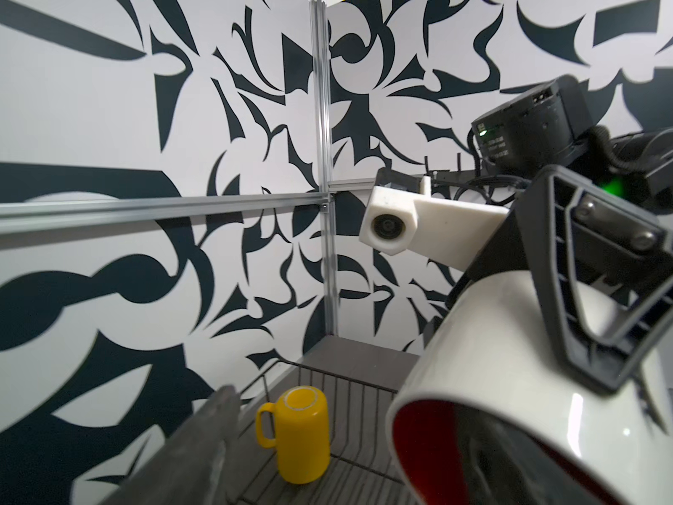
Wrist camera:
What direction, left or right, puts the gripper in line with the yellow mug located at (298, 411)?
Left for the yellow mug located at (298, 411).
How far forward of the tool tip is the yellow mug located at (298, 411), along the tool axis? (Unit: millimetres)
203mm ahead.
